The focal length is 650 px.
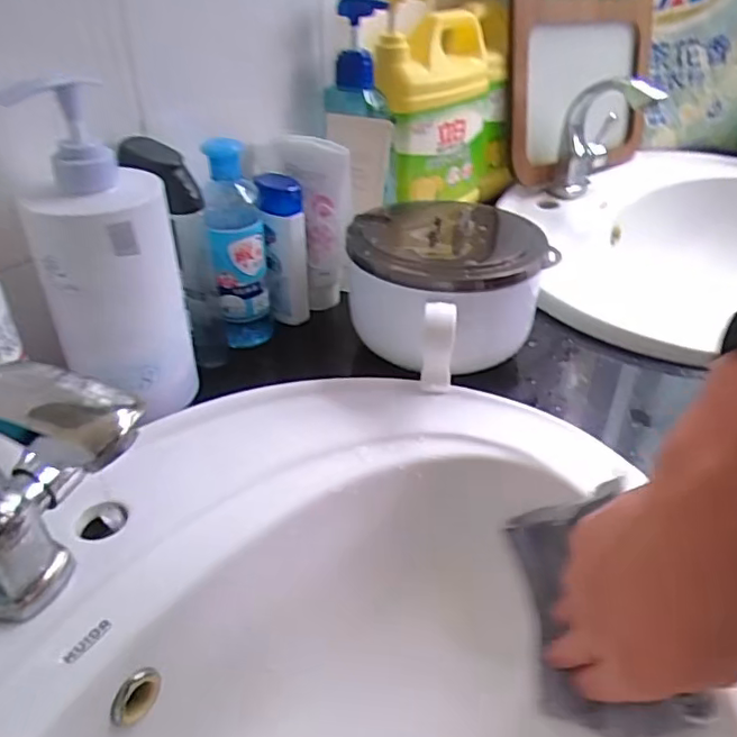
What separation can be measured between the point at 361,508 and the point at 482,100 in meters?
0.459

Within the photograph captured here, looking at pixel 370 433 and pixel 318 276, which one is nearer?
pixel 370 433

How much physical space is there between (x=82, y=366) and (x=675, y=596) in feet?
1.177

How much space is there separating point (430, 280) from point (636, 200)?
19.57 inches

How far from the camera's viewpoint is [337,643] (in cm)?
42.6

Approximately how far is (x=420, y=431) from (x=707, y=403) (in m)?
0.207

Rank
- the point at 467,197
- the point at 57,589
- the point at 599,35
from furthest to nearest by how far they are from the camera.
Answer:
the point at 599,35, the point at 467,197, the point at 57,589

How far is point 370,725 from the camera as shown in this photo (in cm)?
40.9

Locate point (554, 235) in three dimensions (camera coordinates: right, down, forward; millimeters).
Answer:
(225, -161, 769)

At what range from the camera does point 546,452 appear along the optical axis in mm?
427

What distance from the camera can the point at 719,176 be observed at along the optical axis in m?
0.856

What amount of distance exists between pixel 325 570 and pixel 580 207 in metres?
0.557

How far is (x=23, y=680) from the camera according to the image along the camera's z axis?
0.320m

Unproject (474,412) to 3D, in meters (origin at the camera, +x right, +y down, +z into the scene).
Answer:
(0.075, 0.031, 0.458)

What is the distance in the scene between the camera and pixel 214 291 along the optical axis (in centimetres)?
51.2

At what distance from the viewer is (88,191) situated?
38.0 centimetres

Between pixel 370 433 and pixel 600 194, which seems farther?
pixel 600 194

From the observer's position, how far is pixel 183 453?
1.378 ft

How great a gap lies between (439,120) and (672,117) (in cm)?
46.8

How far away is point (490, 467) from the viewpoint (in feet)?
1.418

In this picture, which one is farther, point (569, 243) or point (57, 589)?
point (569, 243)

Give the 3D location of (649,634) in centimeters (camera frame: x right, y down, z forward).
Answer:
(12.0, 11.3, 27.6)

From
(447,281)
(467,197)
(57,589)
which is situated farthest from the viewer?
(467,197)
